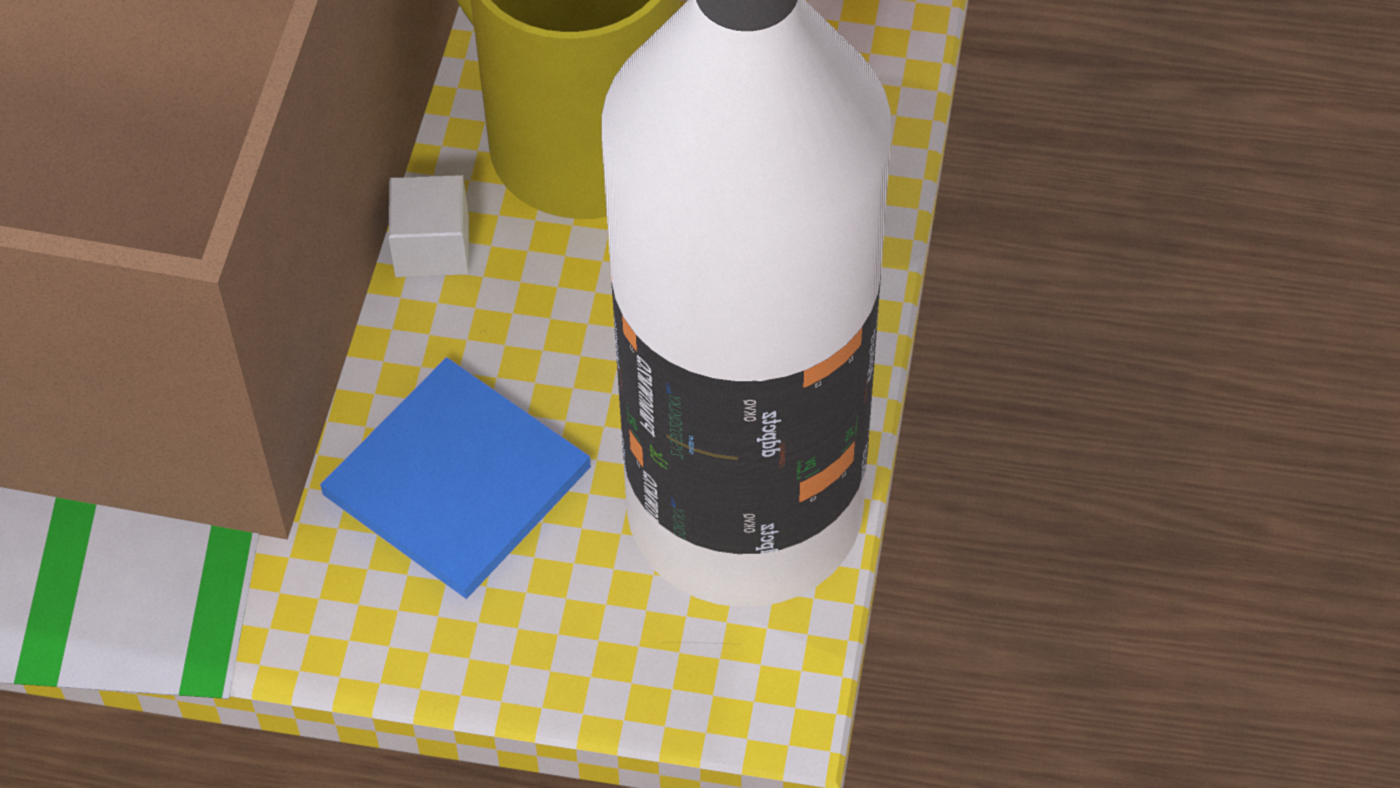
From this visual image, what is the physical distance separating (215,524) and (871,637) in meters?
0.81

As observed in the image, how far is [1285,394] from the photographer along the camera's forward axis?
6.280 ft

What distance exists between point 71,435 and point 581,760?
21.6 centimetres

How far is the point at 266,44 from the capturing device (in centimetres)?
119.5

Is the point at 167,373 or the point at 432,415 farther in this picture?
the point at 432,415

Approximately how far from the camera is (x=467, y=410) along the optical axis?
1096 mm

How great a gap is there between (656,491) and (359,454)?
134 mm

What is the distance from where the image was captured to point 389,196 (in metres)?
1.12

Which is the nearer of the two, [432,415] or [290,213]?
[290,213]

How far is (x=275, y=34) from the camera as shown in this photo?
1198mm

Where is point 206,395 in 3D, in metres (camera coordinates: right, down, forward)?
(-0.169, 0.001, 0.996)

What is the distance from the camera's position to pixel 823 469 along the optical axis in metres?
0.99

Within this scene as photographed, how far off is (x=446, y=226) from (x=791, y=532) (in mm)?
197

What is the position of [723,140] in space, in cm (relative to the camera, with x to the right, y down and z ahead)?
(0.7, -7.4, 84.6)

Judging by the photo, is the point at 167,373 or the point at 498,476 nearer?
the point at 167,373

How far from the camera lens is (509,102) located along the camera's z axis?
43.41 inches

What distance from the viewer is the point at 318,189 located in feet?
3.40
